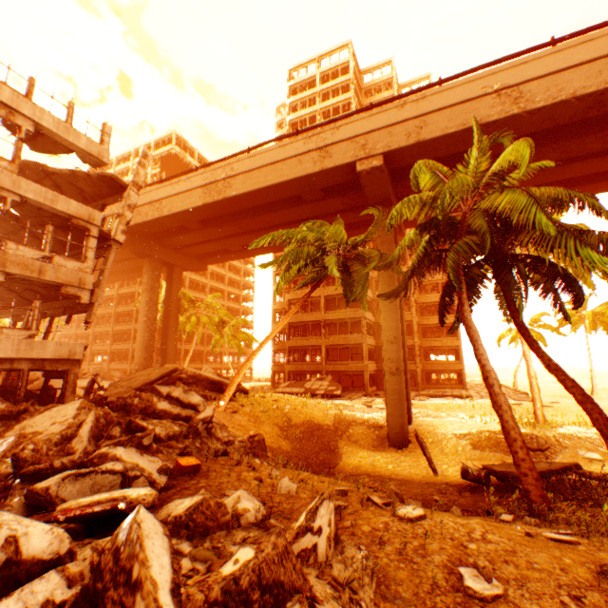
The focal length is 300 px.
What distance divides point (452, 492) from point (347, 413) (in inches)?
462

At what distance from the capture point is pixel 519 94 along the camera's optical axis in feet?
51.6

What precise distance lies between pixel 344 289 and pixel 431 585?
38.4 ft

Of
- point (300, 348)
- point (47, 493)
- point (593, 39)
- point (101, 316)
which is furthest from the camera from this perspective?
point (101, 316)

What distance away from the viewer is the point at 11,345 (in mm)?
10742

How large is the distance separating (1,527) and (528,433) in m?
21.9

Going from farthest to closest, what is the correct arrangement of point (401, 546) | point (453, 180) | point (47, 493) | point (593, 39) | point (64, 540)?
point (593, 39) → point (453, 180) → point (47, 493) → point (401, 546) → point (64, 540)

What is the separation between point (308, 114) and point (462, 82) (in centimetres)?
3161

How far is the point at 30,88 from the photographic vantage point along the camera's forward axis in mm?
12094

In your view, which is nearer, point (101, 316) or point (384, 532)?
point (384, 532)

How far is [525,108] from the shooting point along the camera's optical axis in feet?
51.2

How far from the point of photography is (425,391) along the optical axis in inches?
1358

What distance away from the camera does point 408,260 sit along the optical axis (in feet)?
127

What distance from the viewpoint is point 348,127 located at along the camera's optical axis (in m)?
19.5

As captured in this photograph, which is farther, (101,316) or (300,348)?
(101,316)

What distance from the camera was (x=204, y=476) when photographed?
6.57 m

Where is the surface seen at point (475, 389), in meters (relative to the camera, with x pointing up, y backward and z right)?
(-10.38, -36.72, 20.71)

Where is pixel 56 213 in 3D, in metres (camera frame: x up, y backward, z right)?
(3.81, -12.76, -10.39)

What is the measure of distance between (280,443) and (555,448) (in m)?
14.5

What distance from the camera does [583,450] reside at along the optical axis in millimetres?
15828

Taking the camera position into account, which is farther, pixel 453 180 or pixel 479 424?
pixel 479 424

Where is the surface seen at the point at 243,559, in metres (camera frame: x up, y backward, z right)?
(-2.50, -2.98, -0.59)

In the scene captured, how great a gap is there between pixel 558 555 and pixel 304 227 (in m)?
10.3
